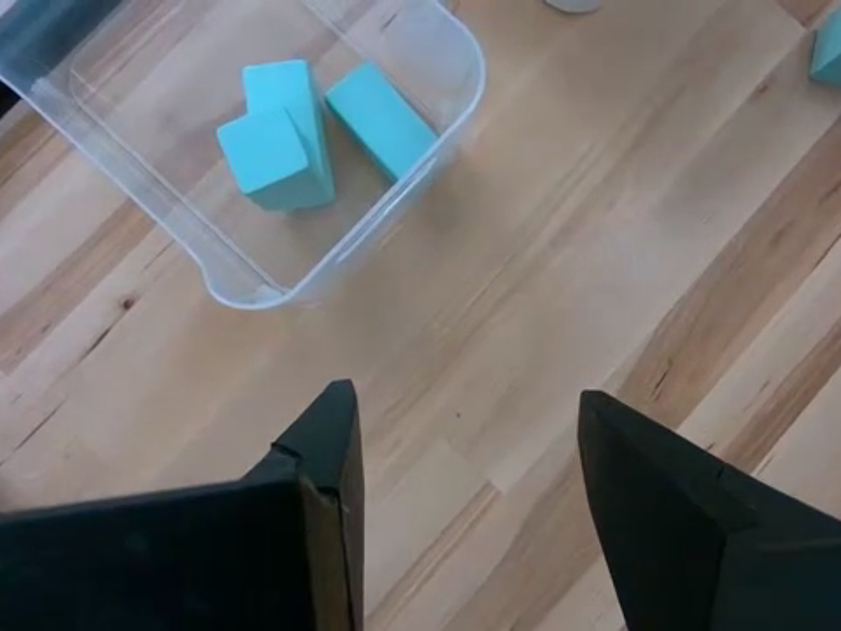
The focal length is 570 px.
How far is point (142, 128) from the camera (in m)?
0.288
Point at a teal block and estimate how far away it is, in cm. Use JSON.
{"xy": [370, 107], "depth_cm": 27.4}
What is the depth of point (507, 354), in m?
0.291
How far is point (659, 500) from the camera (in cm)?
7.1
